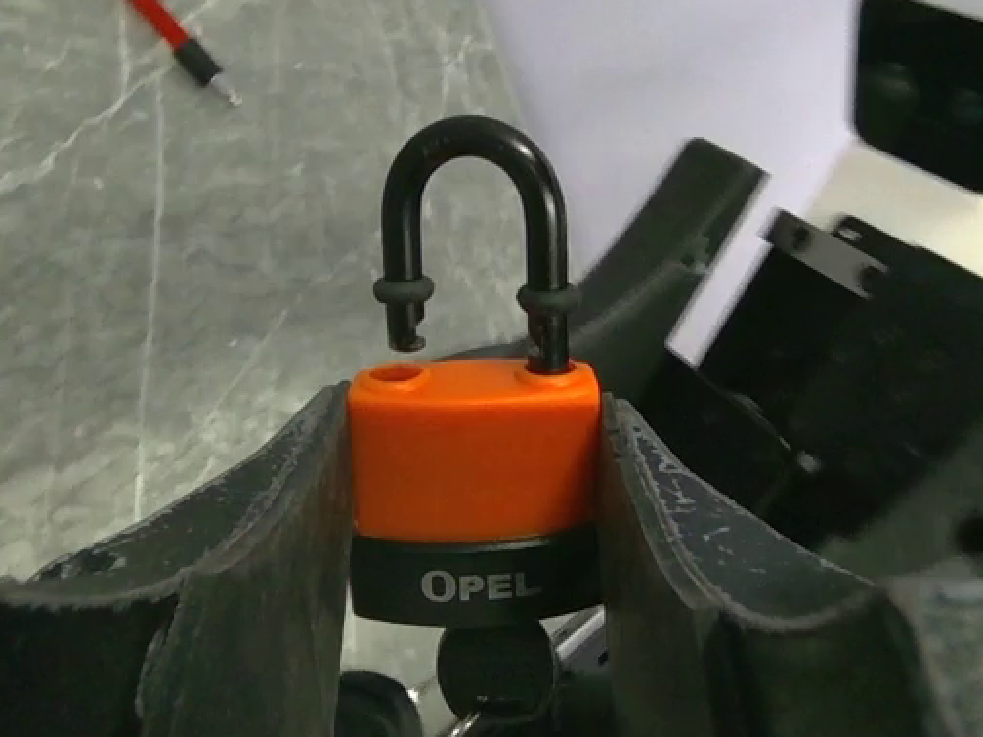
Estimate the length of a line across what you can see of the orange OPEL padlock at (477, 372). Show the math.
Actual size ≈ 3.9 cm
Edge pixels: (360, 372), (593, 372)
Apparent size = 593 - 360 = 233 px
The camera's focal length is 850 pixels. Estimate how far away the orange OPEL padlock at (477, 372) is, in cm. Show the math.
Distance from the camera = focal length × actual size / apparent size = 850 × 3.9 / 233 = 14.2 cm
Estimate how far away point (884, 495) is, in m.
0.171
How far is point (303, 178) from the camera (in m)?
0.551
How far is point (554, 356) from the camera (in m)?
0.139
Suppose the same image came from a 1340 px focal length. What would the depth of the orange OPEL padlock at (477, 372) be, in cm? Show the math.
Distance from the camera = focal length × actual size / apparent size = 1340 × 3.9 / 233 = 22.4 cm
